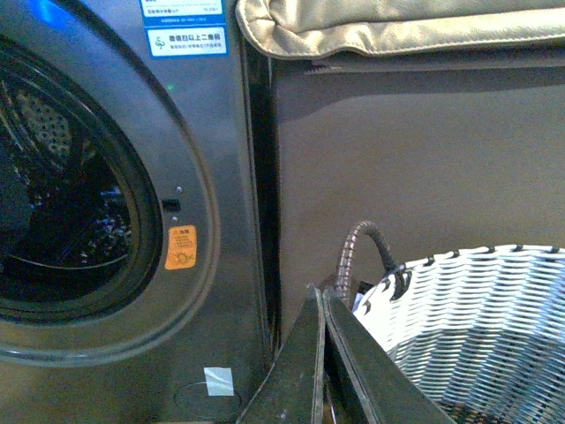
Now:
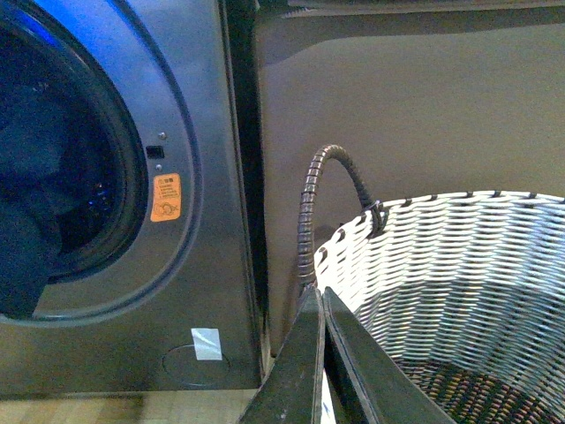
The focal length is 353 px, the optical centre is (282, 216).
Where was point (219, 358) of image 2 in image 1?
[231, 394]
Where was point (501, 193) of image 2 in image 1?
[523, 247]
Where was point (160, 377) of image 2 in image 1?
[171, 411]
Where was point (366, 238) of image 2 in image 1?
[390, 300]
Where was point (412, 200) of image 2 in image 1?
[434, 257]
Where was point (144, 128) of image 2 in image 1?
[160, 183]
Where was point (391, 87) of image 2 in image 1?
[413, 144]
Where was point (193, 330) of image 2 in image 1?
[206, 369]
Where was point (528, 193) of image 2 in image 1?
[550, 248]
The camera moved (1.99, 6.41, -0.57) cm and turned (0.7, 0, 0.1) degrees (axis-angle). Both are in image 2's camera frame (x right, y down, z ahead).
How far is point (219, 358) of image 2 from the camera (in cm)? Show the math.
Same point in image 1: (231, 394)
Lens distortion: small
With the camera's turn undone = (231, 394) rotated by (-0.7, 0, -0.1) degrees = (231, 400)
Parallax in y = 400 - 358 = 42 px
Pixels from centre = 400 - 216 = 184 px
Depth = (focal length * move down - pixels from centre * move ahead) / parallax = (353 * 6.41 - 184 * (-0.57)) / 42 = (2262.73 - (-104.88)) / 42 = 2367.61 / 42 = 56.4 cm
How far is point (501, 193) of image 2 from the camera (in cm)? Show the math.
Same point in image 1: (523, 247)
Lens distortion: small
With the camera's turn undone = (523, 247) rotated by (-0.7, 0, -0.1) degrees = (523, 251)
Parallax in y = 251 - 193 = 58 px
Pixels from centre = 251 - 216 = 35 px
Depth = (focal length * move down - pixels from centre * move ahead) / parallax = (353 * 6.41 - 35 * (-0.57)) / 58 = (2262.73 - (-19.95)) / 58 = 2282.68 / 58 = 39.4 cm
